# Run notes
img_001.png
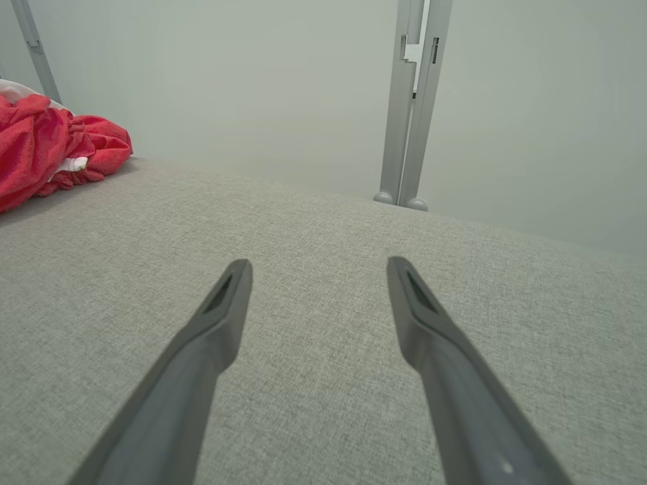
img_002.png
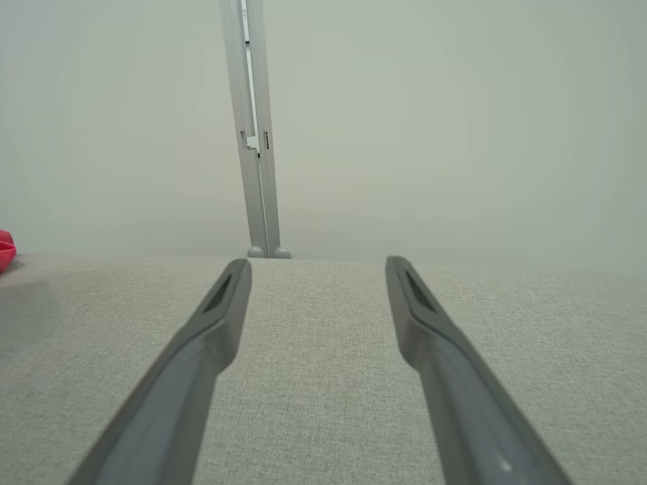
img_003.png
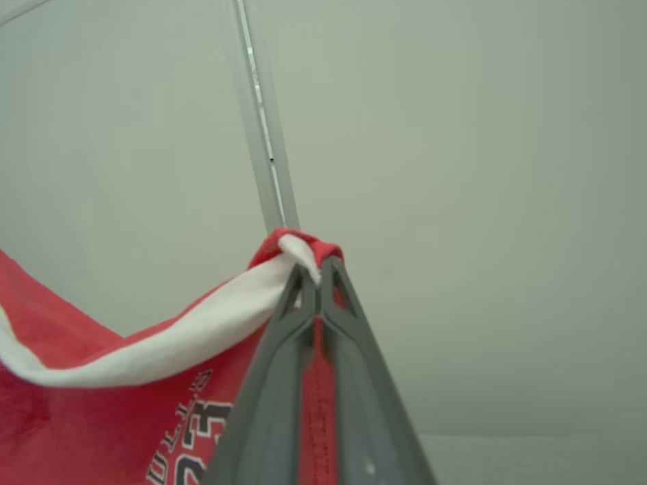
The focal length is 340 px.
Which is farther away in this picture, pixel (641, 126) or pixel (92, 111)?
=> pixel (92, 111)
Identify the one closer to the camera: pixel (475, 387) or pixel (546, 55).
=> pixel (546, 55)
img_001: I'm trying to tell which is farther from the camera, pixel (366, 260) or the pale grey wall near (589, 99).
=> the pale grey wall near (589, 99)
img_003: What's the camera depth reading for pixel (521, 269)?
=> 0.641 m
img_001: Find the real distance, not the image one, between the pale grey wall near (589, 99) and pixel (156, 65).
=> 0.826 m
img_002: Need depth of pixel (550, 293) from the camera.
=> 0.393 m
